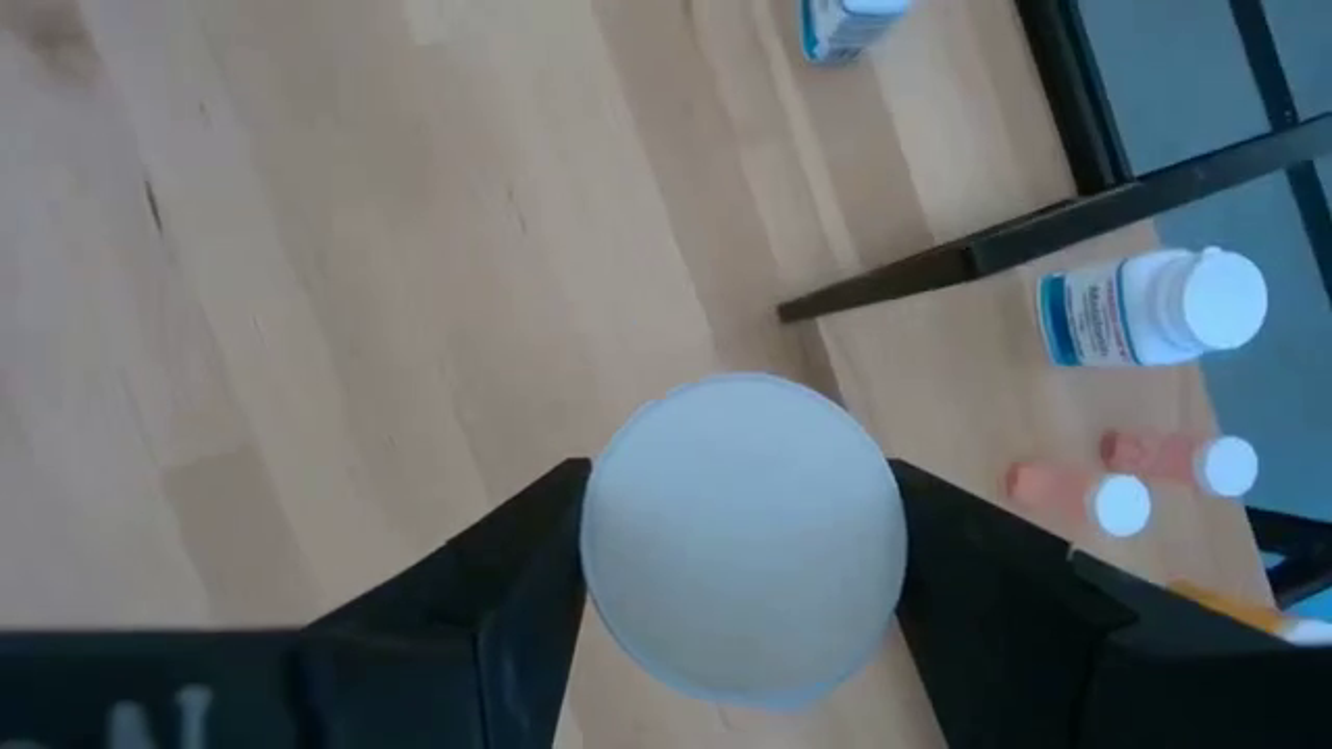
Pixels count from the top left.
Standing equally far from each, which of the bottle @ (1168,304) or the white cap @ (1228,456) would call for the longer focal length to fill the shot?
the white cap
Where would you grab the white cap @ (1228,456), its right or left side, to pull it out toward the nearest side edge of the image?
right
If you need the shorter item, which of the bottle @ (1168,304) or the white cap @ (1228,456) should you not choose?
the bottle
